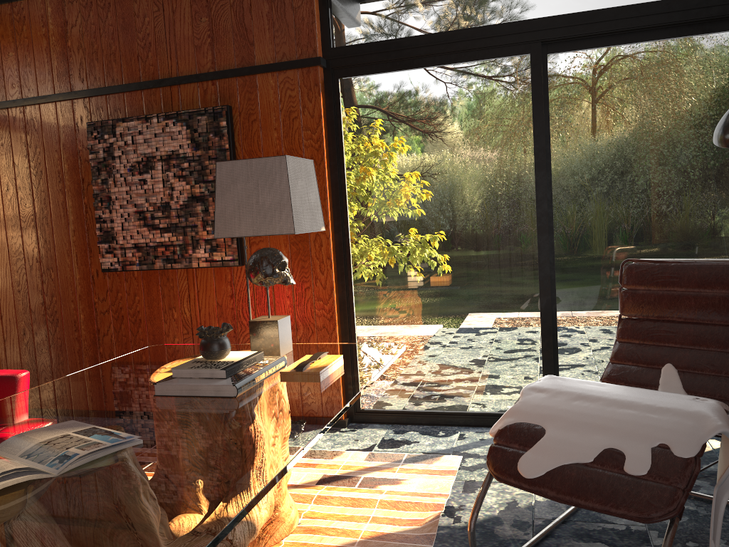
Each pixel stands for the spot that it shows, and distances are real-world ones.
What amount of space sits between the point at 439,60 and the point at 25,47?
2.48 metres

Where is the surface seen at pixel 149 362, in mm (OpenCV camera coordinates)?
(-819, 341, 2408)

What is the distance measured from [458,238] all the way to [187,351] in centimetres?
147

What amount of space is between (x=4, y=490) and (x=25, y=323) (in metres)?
3.05

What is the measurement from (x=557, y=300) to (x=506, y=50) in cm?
126

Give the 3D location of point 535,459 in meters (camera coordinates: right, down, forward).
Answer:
(0.49, 0.54, 1.83)

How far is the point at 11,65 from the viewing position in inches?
150

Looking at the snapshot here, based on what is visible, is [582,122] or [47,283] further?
[47,283]

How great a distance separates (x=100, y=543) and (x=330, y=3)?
2.95 metres

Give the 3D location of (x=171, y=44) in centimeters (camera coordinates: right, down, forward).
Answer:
(-107, -127, 350)

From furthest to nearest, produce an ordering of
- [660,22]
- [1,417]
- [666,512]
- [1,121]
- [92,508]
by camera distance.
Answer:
1. [1,121]
2. [660,22]
3. [1,417]
4. [666,512]
5. [92,508]

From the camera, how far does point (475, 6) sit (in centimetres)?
311

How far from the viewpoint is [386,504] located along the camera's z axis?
248cm

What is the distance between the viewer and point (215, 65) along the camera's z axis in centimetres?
344

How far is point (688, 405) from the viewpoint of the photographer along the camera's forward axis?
179 centimetres

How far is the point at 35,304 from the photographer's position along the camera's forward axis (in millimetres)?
3945

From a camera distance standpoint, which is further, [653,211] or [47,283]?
[47,283]

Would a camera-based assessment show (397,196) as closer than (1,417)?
No

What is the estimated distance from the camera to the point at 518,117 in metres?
3.11

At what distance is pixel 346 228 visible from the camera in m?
3.41

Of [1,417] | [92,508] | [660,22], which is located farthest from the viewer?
[660,22]

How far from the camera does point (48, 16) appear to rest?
3.70 meters

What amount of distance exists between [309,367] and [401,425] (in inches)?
60.4
